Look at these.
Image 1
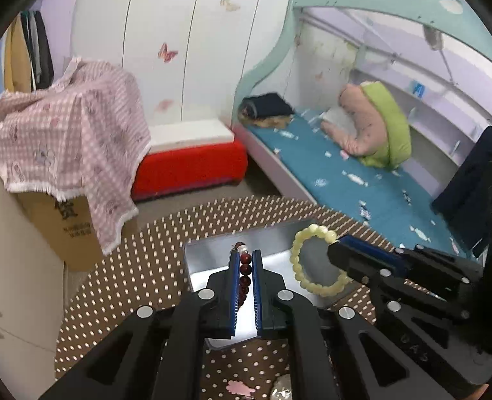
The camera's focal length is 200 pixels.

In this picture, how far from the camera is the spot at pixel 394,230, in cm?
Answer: 74.4
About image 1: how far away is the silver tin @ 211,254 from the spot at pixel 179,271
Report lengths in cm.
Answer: 6.2
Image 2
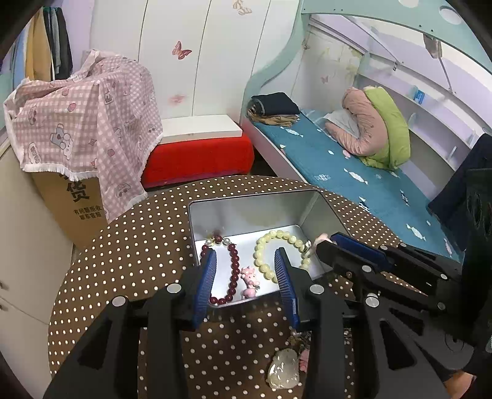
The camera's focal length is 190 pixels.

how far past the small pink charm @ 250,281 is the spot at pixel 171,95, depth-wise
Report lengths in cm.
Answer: 88.7
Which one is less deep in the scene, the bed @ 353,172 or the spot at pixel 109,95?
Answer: spot at pixel 109,95
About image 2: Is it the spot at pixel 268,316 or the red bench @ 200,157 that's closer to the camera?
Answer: spot at pixel 268,316
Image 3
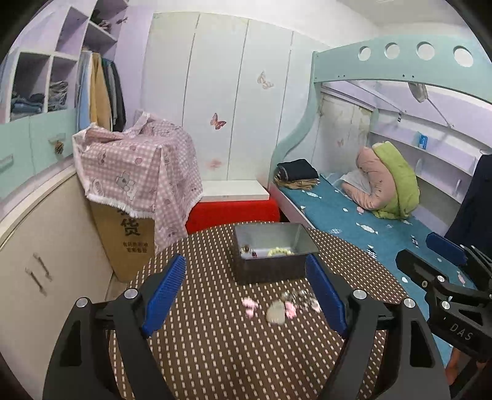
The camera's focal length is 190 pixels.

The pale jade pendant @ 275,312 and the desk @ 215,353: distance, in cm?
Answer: 11.4
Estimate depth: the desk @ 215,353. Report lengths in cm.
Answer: 19.9
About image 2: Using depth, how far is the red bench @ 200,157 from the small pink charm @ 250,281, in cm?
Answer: 105.8
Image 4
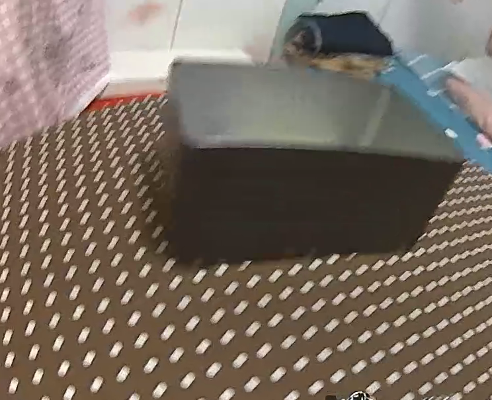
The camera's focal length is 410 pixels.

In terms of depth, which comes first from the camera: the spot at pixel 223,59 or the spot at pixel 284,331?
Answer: spot at pixel 284,331
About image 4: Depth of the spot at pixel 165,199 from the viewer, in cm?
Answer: 23.4
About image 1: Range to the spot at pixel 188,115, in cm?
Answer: 127.8
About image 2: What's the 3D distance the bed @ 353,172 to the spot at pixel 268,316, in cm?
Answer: 110.5
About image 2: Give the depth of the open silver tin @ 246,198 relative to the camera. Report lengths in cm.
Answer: 18.1
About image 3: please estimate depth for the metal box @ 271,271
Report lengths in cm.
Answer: 31.1
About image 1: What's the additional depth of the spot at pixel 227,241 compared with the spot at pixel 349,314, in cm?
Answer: 12.1
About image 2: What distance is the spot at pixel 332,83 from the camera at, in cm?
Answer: 140.4
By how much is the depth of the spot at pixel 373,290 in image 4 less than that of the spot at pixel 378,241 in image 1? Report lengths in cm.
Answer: 9.3
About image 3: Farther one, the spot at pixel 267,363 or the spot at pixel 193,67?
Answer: spot at pixel 193,67
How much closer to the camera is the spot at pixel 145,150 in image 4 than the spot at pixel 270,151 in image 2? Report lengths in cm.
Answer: 85.6
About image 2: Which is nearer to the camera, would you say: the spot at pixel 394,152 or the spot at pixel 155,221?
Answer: spot at pixel 155,221
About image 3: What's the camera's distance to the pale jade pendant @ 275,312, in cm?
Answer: 26.2
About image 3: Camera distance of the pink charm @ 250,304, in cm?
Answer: 27.8
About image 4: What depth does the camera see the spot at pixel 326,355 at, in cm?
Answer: 16.8
